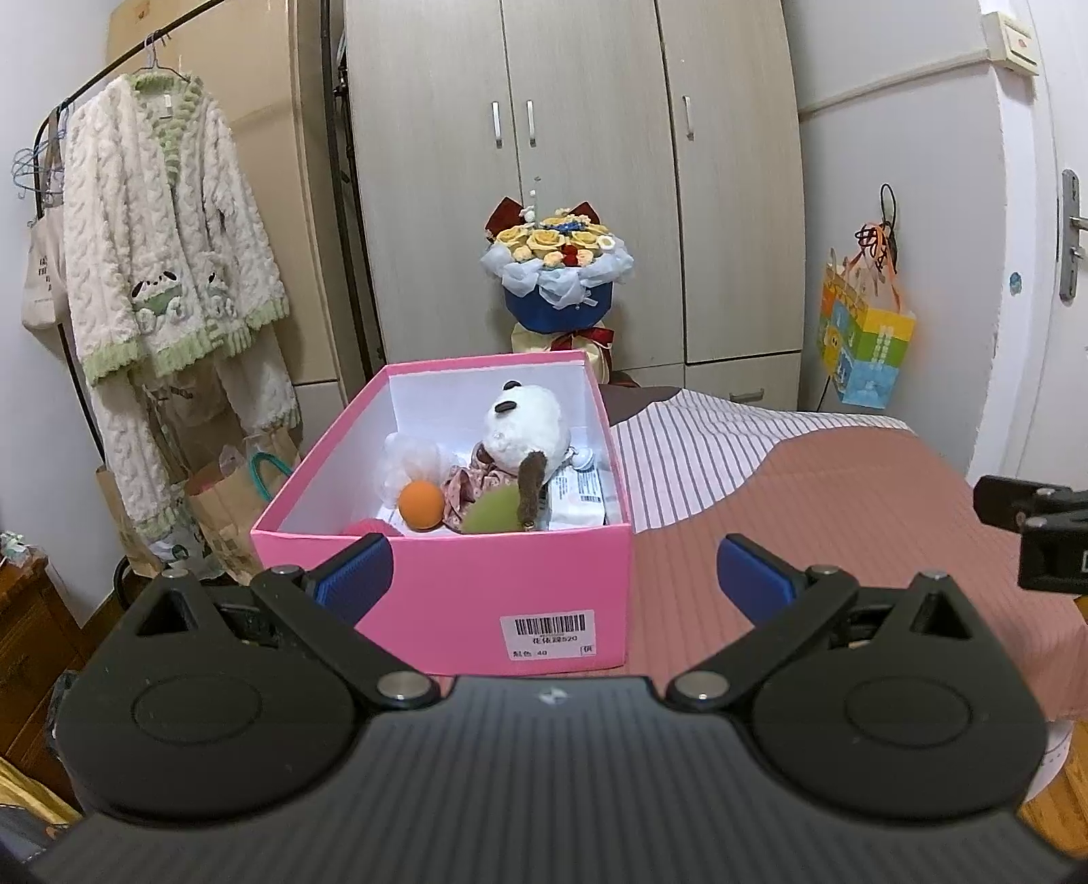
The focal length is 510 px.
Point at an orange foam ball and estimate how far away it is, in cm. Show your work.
Pixel: (422, 505)
Edges: (396, 505), (445, 505)
Apparent span = 445 - 396 = 49 px
Real span: about 4.1 cm
Depth = focal length * real span / apparent span = 510 * 4.1 / 49 = 42.7 cm
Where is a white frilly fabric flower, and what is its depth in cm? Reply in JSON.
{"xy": [412, 460], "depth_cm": 43.7}
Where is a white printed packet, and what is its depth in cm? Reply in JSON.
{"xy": [579, 494], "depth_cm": 38.6}
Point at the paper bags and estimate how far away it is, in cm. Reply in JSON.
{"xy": [225, 504], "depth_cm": 95.8}
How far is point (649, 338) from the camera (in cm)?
117.8
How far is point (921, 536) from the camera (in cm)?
33.7
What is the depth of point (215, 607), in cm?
7.5
